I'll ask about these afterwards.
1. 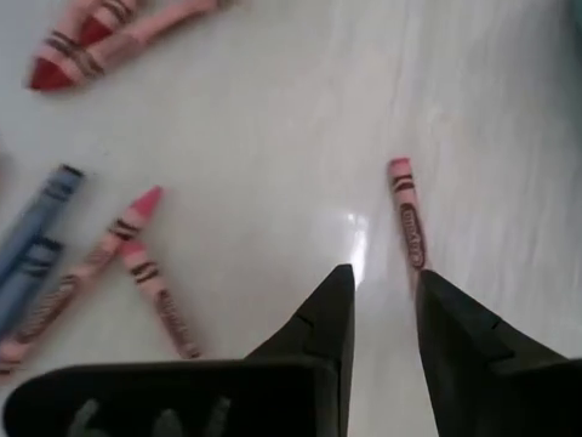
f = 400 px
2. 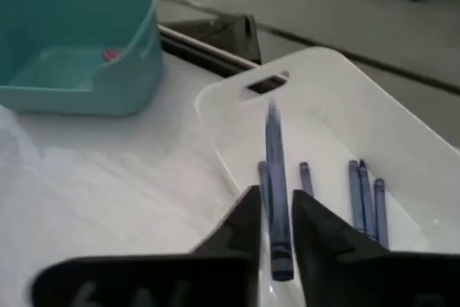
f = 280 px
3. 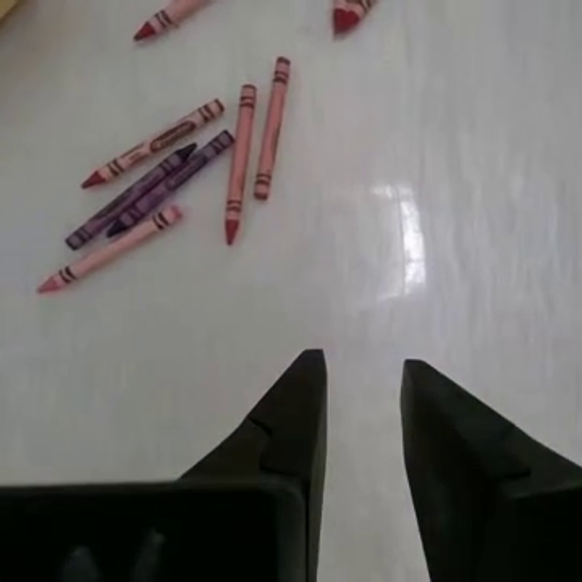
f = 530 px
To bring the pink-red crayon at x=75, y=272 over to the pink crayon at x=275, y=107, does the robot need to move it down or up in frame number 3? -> Up.
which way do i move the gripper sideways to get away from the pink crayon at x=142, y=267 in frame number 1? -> Right.
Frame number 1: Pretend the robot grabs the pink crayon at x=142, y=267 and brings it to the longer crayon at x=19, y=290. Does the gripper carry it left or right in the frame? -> Left.
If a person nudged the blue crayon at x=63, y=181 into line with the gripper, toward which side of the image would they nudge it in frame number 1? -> Right.
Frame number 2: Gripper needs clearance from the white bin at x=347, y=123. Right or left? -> Left.
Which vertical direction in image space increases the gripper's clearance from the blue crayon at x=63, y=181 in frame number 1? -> Down.
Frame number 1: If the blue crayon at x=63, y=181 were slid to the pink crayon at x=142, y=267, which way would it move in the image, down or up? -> Down.
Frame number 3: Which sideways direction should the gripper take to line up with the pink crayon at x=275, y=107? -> Left.
